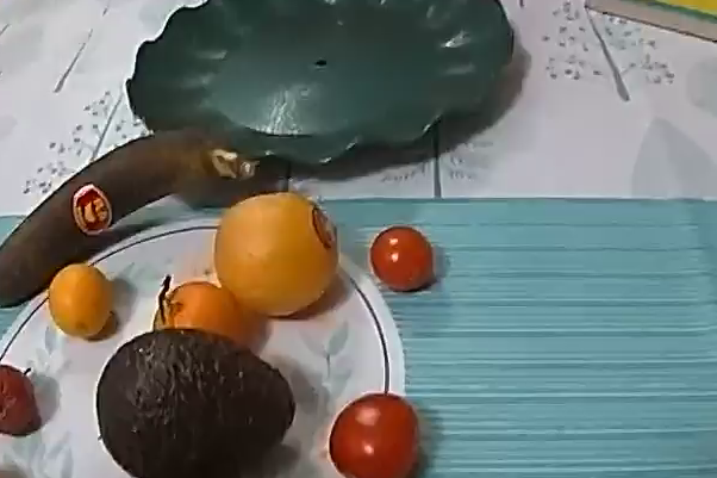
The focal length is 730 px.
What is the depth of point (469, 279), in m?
0.331
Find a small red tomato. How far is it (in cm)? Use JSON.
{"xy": [376, 434], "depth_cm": 25.5}
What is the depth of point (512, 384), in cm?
29.3
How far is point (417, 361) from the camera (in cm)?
30.5
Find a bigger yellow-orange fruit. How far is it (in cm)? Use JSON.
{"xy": [278, 261], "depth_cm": 29.7}
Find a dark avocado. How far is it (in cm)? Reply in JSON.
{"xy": [192, 407], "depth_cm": 24.1}
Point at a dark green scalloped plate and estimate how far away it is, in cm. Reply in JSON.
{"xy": [337, 57], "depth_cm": 44.9}
